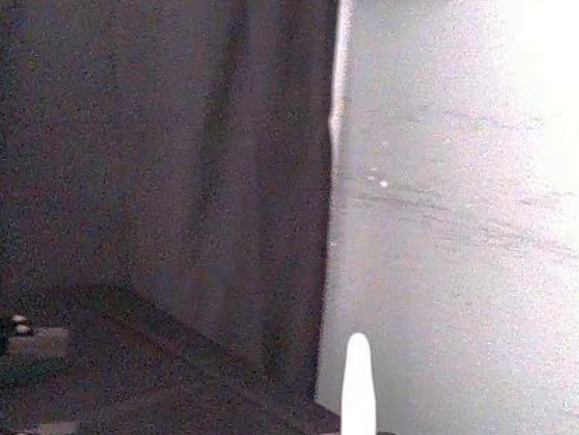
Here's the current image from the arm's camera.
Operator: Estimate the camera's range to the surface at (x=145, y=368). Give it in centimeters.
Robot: 58.1 centimeters
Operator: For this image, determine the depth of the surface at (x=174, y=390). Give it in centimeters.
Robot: 53.9 centimeters
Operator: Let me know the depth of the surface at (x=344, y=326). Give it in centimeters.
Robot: 88.7 centimeters
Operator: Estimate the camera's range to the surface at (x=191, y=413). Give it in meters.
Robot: 0.501 meters
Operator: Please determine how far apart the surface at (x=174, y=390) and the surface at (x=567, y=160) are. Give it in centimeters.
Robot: 49.6 centimeters
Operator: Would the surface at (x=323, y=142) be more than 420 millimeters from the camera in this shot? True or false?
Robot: true
